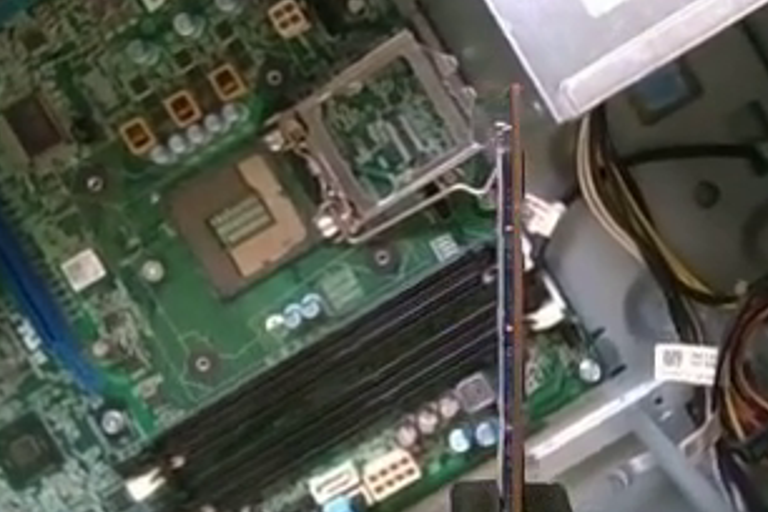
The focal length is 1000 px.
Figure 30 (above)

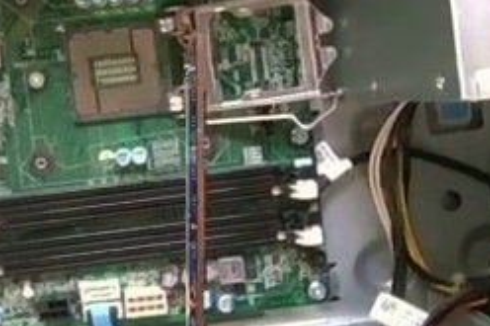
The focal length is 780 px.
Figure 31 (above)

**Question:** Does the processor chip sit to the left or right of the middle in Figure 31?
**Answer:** Left

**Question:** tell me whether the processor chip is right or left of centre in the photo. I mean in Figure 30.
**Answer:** Left

